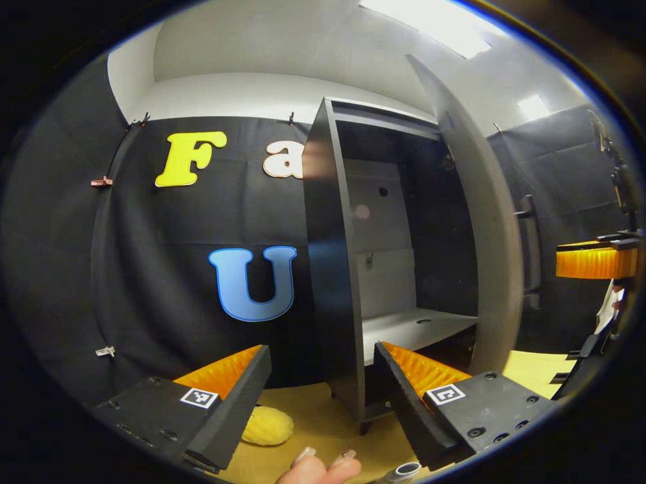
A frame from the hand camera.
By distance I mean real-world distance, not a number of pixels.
spatial distance pixel (x=468, y=359) to pixel (x=295, y=196) = 0.892 meters.
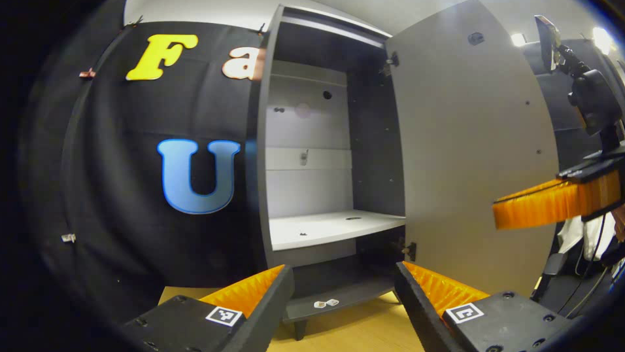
spatial distance pixel (x=494, y=144) to pixel (x=282, y=158) = 0.566 meters.
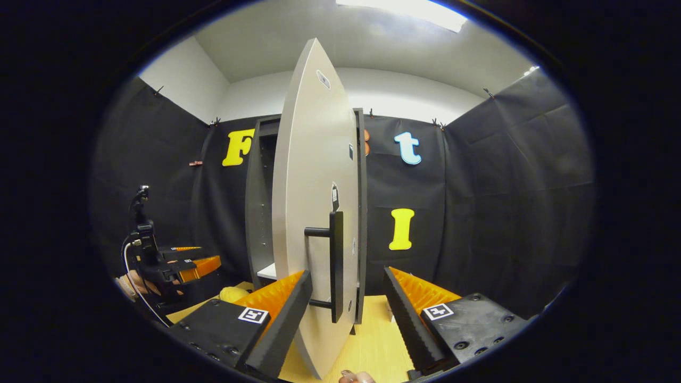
spatial distance pixel (x=471, y=238) to pixel (x=398, y=95) = 1.874 meters.
